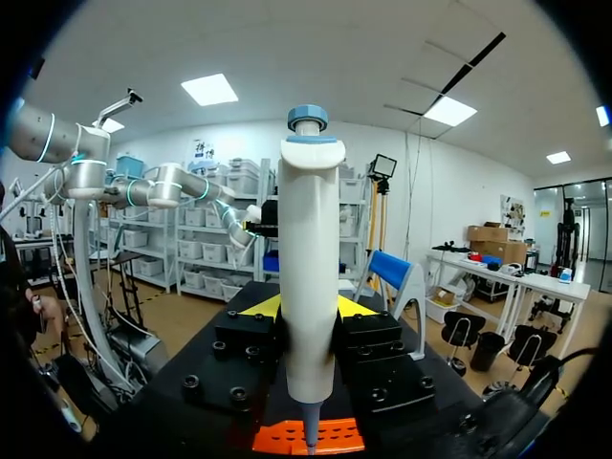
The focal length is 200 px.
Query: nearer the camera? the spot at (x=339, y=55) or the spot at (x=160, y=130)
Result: spot at (x=339, y=55)
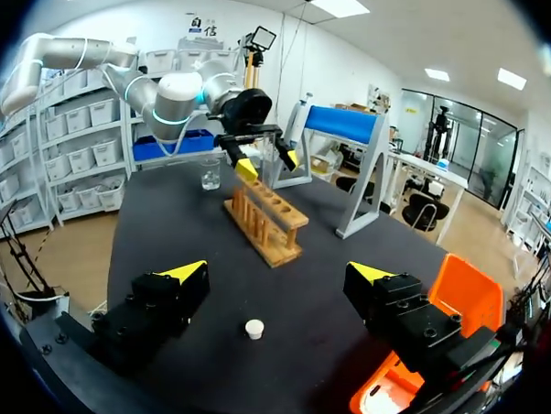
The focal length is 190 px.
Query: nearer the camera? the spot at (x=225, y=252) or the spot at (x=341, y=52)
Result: spot at (x=225, y=252)
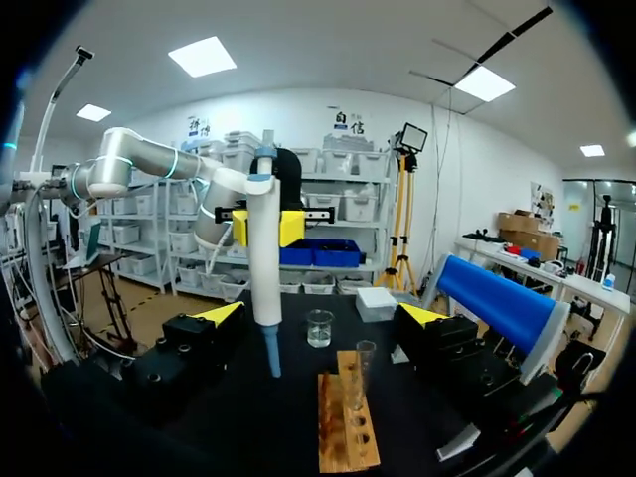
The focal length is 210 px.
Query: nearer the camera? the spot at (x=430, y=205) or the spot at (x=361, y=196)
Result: spot at (x=361, y=196)
